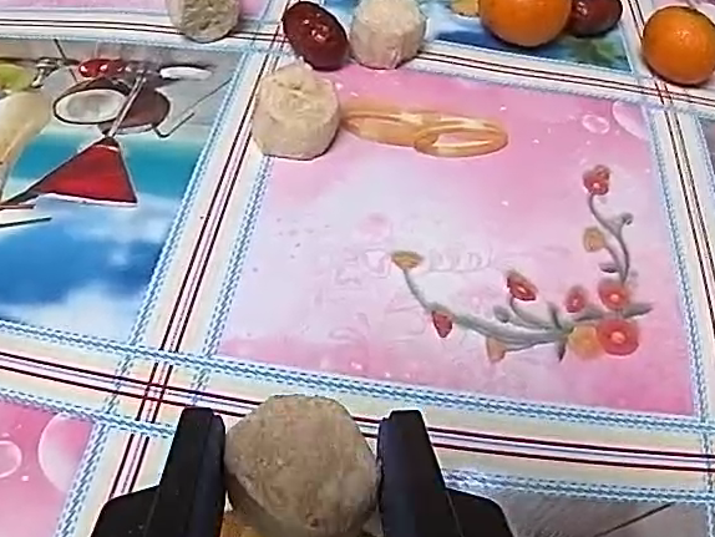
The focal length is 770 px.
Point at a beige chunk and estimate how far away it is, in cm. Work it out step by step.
Location: (299, 459)
Edge pixels: (245, 521), (359, 432)
Size in the image = sqrt((359 - 245)^2 + (521 - 432)^2) = 145 px
Real size: about 2.3 cm
Distance = focal length * real size / size in the image = 770 * 2.3 / 145 = 12.2 cm
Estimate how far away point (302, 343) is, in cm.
18.9
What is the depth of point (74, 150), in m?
0.24
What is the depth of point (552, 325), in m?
0.19
